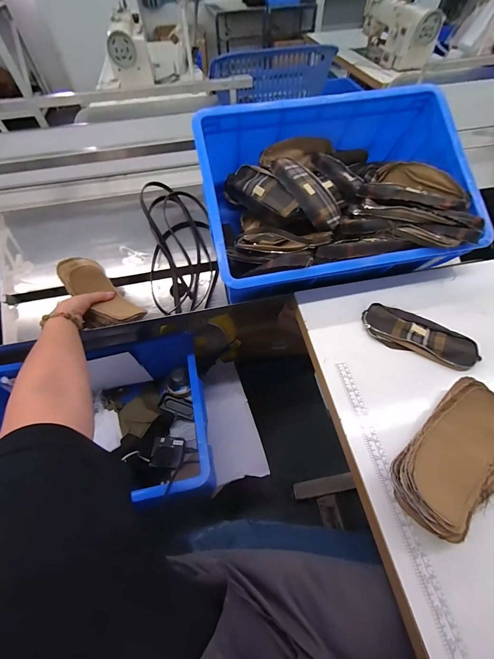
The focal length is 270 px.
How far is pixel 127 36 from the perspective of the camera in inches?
42.34

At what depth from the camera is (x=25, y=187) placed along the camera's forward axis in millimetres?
680

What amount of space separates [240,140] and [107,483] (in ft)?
2.188

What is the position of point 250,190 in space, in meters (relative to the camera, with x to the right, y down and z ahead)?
(0.007, -0.287, 0.566)

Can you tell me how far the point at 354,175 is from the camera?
59.3 centimetres

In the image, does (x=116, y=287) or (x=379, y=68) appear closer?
(x=116, y=287)

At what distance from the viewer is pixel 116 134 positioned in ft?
3.155

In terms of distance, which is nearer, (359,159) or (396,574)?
(396,574)

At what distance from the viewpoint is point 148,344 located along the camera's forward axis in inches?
28.47

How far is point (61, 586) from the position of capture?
279 millimetres

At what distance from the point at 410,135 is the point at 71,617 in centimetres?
99.8

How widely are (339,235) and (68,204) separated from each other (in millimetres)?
647

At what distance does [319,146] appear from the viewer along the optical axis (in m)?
0.621

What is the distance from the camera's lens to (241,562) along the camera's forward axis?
1.332ft

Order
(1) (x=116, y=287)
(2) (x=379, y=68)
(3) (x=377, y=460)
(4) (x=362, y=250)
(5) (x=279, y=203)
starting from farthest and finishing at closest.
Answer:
(2) (x=379, y=68), (1) (x=116, y=287), (5) (x=279, y=203), (4) (x=362, y=250), (3) (x=377, y=460)

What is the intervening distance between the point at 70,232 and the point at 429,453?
827mm

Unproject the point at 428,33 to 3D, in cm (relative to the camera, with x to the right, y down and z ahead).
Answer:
(80.1, -130.2, 120.9)

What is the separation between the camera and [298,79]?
3.390ft

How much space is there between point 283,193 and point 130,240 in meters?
0.387

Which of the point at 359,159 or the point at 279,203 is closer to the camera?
the point at 279,203

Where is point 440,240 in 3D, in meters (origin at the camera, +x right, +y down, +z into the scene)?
(0.342, -0.157, 0.486)

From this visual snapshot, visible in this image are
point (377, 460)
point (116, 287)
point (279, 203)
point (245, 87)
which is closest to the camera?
point (377, 460)

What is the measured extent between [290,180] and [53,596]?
669 millimetres
